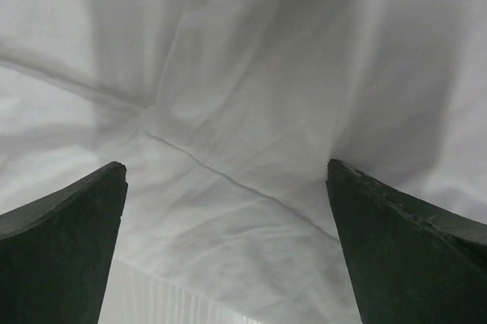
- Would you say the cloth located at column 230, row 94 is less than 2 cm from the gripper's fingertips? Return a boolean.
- false
